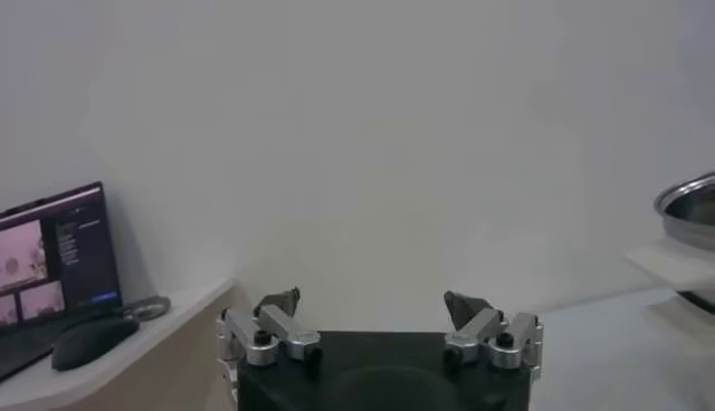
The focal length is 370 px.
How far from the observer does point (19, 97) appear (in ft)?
2.30

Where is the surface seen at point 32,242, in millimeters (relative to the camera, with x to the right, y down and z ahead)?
(-622, 60, 700)

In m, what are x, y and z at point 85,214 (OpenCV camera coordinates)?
(-0.513, 0.006, 0.688)

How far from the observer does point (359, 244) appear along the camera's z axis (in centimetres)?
65.8

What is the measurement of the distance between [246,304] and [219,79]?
1.365ft

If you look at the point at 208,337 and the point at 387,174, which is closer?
the point at 387,174

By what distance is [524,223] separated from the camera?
0.61 m

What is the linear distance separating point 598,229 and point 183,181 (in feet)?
2.39

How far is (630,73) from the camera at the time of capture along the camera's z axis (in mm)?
557

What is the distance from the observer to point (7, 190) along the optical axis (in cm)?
74.0

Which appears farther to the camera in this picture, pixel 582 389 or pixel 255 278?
pixel 255 278

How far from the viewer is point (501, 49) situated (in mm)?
578

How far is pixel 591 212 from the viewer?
23.46 inches

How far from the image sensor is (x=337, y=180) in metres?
0.65

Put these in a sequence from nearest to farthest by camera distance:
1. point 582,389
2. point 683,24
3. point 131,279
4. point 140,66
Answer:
point 582,389, point 683,24, point 140,66, point 131,279

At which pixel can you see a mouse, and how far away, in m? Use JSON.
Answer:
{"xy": [91, 340], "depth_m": 0.458}

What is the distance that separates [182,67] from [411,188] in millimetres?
458

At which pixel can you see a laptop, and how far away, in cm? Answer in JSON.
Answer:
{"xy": [50, 268], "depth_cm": 69.3}

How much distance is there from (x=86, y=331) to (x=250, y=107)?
412mm
